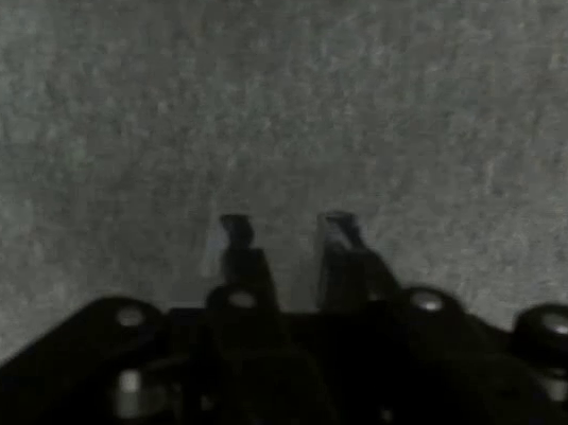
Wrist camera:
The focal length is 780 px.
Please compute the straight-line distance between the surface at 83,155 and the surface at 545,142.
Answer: 127 millimetres
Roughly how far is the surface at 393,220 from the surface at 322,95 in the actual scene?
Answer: 47 millimetres
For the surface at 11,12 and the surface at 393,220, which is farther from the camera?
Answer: The surface at 393,220
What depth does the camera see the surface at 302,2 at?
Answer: 193 millimetres
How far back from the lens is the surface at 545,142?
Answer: 230 millimetres
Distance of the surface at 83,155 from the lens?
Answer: 202 millimetres
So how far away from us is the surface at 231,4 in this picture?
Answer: 190 millimetres
